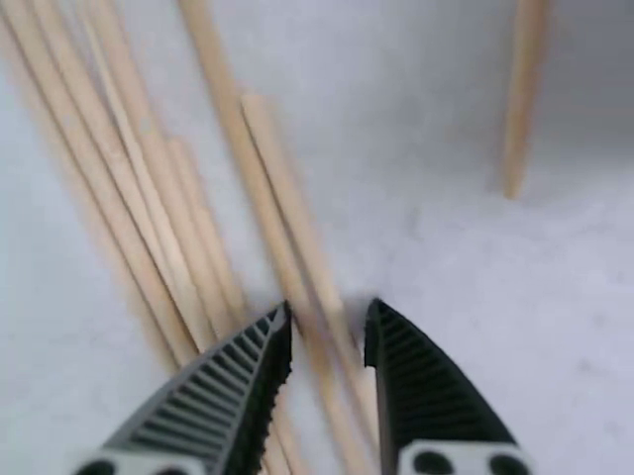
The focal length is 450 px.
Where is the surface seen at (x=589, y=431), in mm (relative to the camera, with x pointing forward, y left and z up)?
(145, -88, -62)

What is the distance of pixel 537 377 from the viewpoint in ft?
0.455

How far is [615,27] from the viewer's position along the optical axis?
10.2 centimetres

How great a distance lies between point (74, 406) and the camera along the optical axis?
156 millimetres

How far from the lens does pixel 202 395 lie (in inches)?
3.64

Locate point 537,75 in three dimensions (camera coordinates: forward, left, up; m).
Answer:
(0.108, -0.053, 0.039)

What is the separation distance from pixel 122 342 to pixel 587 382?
14.7cm

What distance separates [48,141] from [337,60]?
0.266 feet

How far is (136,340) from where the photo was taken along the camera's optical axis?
0.145 metres

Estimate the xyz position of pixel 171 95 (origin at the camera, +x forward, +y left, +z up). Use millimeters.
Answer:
(120, 39, 39)

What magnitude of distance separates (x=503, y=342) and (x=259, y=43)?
0.110 metres

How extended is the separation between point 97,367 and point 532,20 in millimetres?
161

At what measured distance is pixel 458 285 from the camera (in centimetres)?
13.0

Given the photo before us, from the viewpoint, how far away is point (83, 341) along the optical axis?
0.146 meters

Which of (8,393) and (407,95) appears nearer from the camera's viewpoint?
(407,95)

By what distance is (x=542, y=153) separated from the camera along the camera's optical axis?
11.4 cm

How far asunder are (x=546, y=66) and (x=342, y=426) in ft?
0.406

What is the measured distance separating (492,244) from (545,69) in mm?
46

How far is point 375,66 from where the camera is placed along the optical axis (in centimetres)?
11.1
